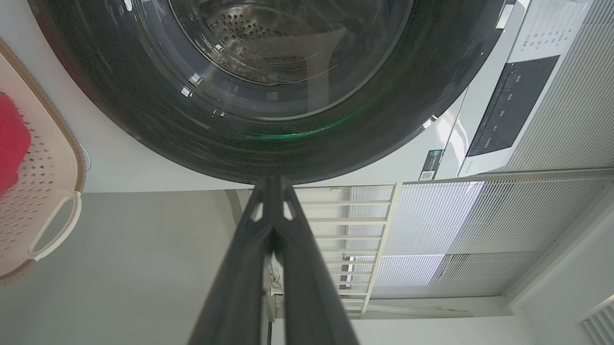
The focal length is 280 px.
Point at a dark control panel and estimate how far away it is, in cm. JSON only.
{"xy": [511, 106], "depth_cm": 37.8}
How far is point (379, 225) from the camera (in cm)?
174.1
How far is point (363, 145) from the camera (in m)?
0.367
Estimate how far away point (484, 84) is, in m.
0.352
